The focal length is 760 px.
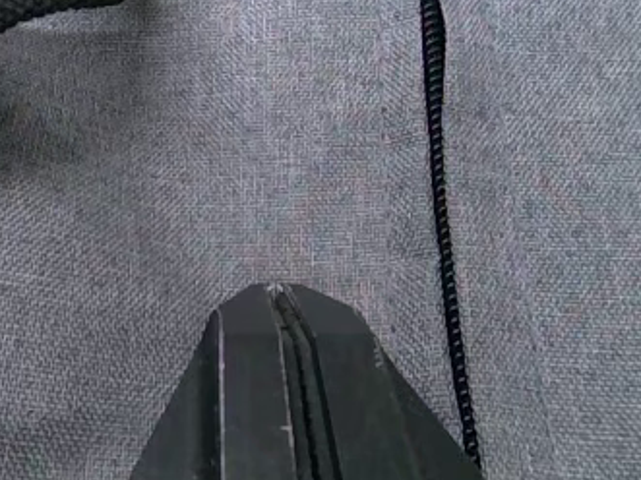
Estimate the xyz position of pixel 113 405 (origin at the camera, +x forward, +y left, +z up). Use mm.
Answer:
(91, 25, -20)

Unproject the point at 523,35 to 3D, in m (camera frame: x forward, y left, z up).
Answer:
(0.117, -0.030, 0.030)

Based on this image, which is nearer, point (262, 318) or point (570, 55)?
point (262, 318)

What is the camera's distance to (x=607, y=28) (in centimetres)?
12.0

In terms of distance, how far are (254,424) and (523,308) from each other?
0.046 m

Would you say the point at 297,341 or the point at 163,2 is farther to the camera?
the point at 163,2

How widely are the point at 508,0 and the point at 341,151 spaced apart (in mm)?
36

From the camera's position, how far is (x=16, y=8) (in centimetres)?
9.3

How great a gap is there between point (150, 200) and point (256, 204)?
0.015 m

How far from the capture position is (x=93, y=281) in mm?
97

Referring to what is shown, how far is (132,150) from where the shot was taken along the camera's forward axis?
108 millimetres

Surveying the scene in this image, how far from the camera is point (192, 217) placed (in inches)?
4.11

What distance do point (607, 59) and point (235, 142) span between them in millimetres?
56

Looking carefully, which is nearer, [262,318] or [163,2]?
[262,318]

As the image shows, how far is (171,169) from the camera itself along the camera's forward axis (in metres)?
0.107

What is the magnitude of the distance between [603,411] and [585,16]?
0.060 m

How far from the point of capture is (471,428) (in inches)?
3.58

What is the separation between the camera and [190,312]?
98 millimetres

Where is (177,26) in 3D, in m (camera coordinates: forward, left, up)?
(0.117, 0.022, 0.033)

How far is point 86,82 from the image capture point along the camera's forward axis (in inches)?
4.36
